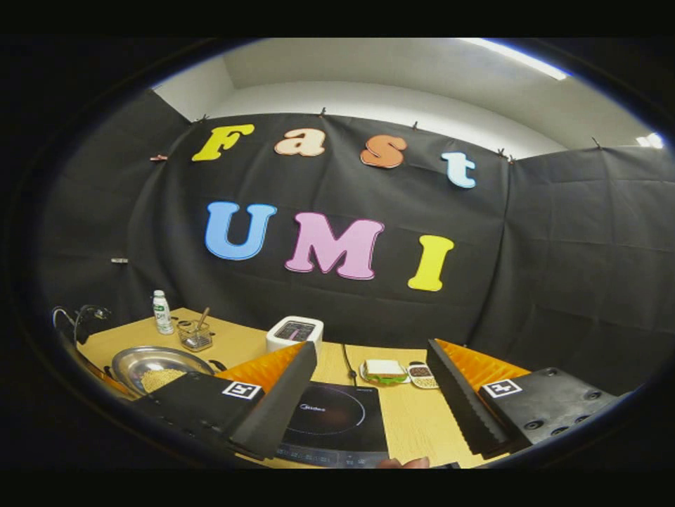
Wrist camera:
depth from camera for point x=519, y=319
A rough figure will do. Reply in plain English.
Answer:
Point x=519, y=319 has a depth from the camera of 58 centimeters.
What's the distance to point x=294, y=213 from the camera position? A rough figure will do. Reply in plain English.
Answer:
Point x=294, y=213 is at a depth of 80 centimeters.
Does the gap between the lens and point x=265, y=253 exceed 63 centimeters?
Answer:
yep
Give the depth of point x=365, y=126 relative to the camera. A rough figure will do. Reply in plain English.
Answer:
The camera is separated from point x=365, y=126 by 78 centimeters.
